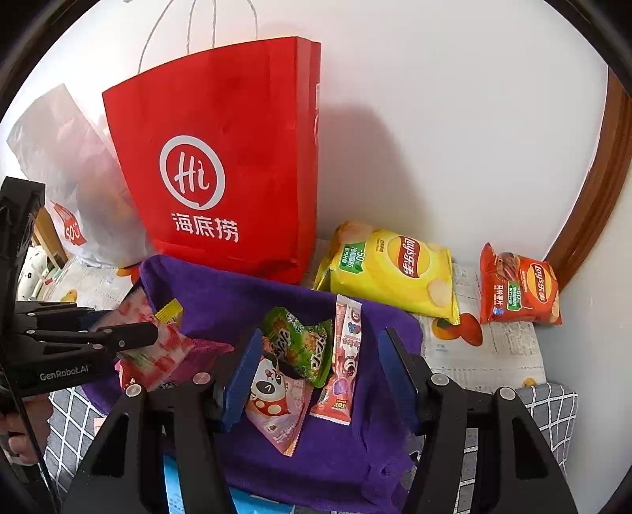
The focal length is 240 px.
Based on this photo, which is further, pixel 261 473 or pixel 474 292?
pixel 474 292

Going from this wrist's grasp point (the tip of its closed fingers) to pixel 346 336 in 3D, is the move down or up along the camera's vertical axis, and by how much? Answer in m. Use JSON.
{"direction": "down", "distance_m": 0.027}

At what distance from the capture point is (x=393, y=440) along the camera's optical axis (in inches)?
6.13

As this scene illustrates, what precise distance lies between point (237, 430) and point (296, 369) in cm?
8.5

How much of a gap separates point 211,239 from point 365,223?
20.4 cm

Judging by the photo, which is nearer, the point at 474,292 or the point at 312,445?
the point at 312,445

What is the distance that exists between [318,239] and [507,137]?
332mm

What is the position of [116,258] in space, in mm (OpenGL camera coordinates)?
(-324, 16, -284)

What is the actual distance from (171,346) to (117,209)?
0.23m

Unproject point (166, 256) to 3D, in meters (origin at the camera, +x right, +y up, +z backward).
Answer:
(-0.206, 0.017, -0.279)

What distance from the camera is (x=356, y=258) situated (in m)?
0.28

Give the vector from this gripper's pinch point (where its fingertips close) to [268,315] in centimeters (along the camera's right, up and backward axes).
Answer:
(-4.8, -0.6, -8.6)

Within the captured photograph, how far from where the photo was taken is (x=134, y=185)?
0.705 ft

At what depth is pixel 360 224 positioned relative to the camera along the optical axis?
0.33 metres

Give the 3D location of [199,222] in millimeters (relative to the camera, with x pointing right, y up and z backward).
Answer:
(-135, 51, -243)

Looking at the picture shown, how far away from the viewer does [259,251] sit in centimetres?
25.2

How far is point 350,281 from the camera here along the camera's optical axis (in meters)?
0.27

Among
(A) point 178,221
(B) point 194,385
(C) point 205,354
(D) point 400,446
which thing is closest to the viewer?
(B) point 194,385

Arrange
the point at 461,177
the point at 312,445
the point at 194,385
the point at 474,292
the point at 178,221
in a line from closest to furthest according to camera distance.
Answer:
the point at 194,385
the point at 312,445
the point at 178,221
the point at 461,177
the point at 474,292

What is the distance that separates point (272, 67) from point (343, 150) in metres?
0.18

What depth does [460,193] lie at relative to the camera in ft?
0.98

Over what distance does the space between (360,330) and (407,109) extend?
26.4cm

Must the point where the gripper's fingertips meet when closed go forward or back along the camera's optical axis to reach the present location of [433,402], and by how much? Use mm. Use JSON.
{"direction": "back", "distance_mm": 61}

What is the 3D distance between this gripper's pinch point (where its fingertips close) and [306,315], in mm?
138

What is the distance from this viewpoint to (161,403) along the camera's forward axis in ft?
0.20

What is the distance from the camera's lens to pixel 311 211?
292 millimetres

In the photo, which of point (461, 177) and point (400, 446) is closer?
point (400, 446)
